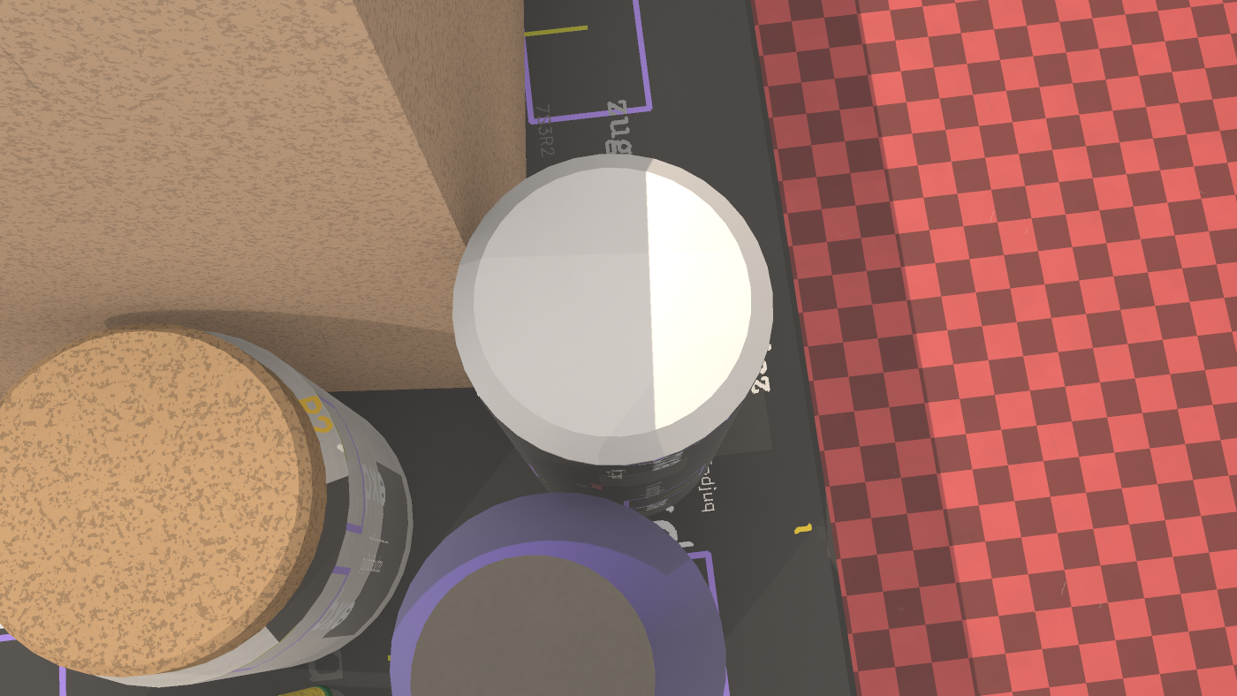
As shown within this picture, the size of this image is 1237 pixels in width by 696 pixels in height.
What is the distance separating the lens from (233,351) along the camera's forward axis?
231mm

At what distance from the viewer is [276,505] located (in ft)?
0.734

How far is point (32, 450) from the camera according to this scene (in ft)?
0.742

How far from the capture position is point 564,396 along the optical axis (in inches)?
7.55

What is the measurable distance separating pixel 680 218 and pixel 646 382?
0.028 m

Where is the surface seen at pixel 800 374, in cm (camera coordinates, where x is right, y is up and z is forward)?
(4.9, -0.7, 32.8)

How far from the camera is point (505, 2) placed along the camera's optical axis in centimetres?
29.3

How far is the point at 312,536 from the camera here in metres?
0.230

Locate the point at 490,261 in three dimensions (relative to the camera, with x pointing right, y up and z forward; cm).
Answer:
(-2.1, 1.4, 19.7)

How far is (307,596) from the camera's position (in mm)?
238

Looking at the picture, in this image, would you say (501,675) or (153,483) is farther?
(153,483)

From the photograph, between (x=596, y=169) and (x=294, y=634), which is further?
(x=294, y=634)

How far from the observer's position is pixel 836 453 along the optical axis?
45.78 inches

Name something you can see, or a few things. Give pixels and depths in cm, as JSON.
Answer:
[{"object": "can", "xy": [614, 325], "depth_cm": 19.4}]

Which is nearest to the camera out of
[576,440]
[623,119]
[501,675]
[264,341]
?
[501,675]

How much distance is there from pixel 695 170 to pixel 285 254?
0.531 feet

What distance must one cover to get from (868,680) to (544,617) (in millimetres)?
1036

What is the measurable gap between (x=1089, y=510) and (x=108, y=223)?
1.113m
